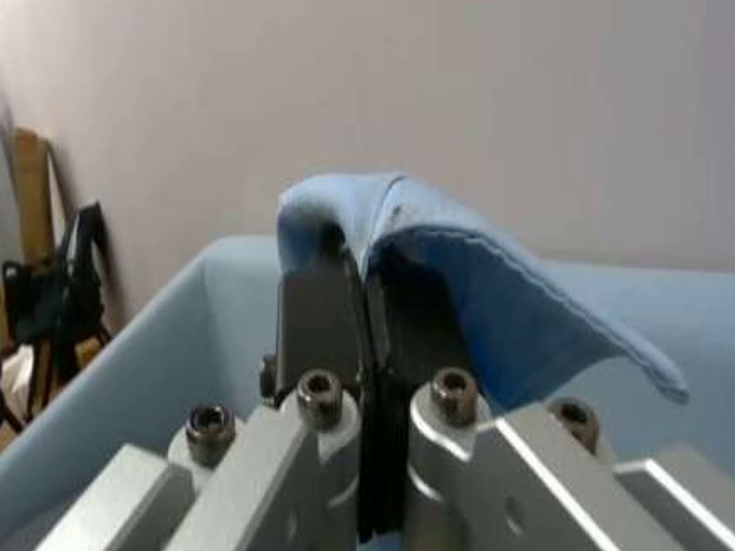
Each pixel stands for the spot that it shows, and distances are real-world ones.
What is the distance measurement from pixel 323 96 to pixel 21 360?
7.229 ft

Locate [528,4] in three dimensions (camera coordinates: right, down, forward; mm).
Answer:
(207, -266, 737)

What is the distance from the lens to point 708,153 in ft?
2.055

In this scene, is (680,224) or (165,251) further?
(165,251)

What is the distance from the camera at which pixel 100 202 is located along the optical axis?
8.112ft

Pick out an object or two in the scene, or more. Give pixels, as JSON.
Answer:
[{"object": "shirt", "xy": [473, 261]}]

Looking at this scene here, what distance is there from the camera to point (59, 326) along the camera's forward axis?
224.7 cm

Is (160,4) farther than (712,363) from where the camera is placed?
Yes

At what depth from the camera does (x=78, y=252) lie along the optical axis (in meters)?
2.350

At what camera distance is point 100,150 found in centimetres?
230.9

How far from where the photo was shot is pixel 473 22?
31.65 inches

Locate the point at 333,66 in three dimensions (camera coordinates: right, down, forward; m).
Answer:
(-0.067, -0.301, 1.043)

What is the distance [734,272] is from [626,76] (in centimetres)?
19.7

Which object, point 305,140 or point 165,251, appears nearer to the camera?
point 305,140

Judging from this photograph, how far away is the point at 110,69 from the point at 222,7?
38.01 inches

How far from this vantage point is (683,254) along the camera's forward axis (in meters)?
0.667

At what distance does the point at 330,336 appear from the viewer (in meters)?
0.115

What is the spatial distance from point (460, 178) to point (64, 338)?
6.777 ft
